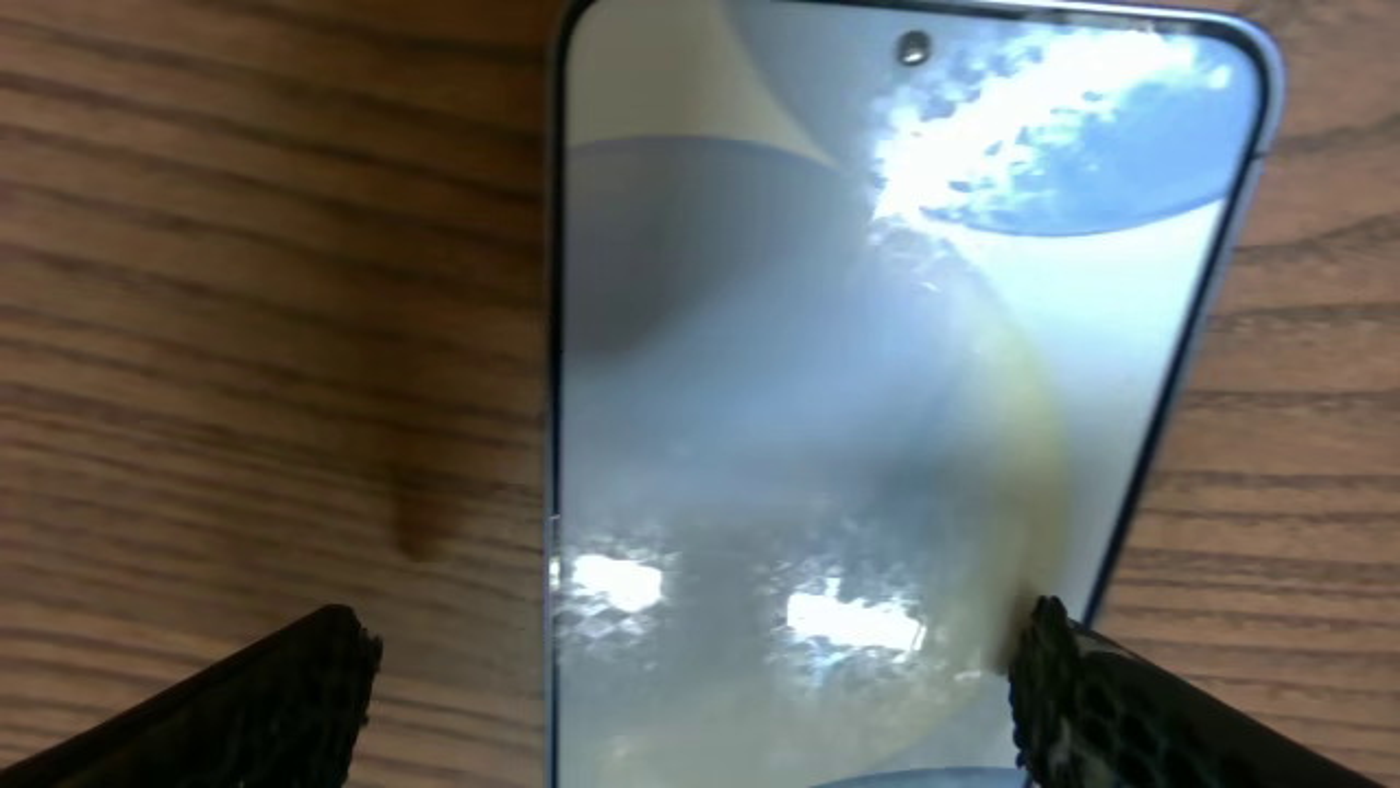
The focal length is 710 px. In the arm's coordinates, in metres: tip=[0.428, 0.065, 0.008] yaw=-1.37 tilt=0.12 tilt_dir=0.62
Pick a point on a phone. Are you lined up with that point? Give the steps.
Phone: pixel (902, 198)
Spot straight below the gripper: (696, 619)
Gap right in the picture: about 0.022 m
Gap up in the picture: about 0.058 m
Picture right, in the arm's axes = (cos(yaw), sin(yaw)) = (cos(-1.37), sin(-1.37)) = (0.199, -0.980)
Picture up, in the arm's axes = (-sin(yaw), cos(yaw)) = (0.980, 0.199)
Move = gap right * picture right + gap up * picture up = 0.022 * (0.199, -0.980) + 0.058 * (0.980, 0.199) = (0.061, -0.010) m
Target = tip + move = (0.428, 0.065) + (0.061, -0.010) = (0.489, 0.055) m
Distance to move = sqrt(0.061^2 + (-0.010)^2) = 0.062 m
Lined up (within 0.02 m)? 0.062 >= 0.02, so no
